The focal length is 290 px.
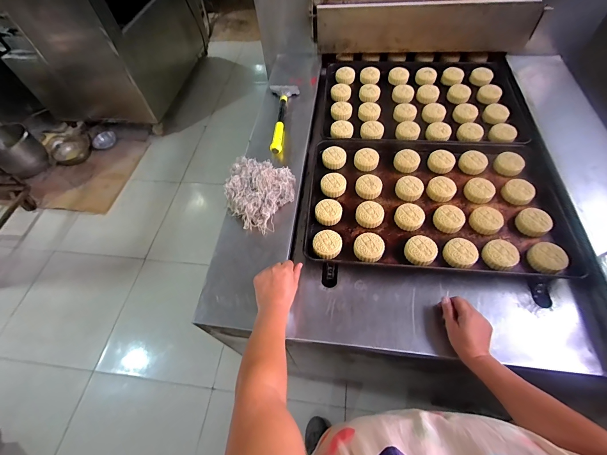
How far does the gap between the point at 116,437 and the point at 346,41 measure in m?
1.937

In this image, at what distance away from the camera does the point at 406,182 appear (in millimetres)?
751

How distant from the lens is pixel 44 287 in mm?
1625

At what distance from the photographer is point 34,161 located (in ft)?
6.836

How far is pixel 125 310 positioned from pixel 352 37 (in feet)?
5.320

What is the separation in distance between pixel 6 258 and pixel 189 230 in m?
1.083

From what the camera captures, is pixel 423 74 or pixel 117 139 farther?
pixel 117 139

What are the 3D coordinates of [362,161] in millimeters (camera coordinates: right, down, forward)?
(165, -183, 802)

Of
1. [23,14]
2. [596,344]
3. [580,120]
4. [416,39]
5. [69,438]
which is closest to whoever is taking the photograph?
[596,344]

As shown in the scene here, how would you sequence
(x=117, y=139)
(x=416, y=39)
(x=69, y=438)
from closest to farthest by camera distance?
(x=416, y=39) → (x=69, y=438) → (x=117, y=139)

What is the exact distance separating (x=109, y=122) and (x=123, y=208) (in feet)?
2.750

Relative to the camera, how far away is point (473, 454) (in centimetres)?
28.4

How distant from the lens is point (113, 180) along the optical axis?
6.751 feet

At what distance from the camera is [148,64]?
1.996 metres

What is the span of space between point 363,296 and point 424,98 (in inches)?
28.02

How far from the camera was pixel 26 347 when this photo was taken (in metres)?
1.454

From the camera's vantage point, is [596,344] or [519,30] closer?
[596,344]

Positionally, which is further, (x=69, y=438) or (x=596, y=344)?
(x=69, y=438)

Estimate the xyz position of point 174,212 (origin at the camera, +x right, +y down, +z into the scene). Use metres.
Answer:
(-0.843, -0.099, 1.892)

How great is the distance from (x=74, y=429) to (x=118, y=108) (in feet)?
6.535

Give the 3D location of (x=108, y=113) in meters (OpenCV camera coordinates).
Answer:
(-1.475, -0.865, 2.179)

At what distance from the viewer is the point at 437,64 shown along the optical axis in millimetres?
1032

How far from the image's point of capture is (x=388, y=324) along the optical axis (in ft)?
2.017
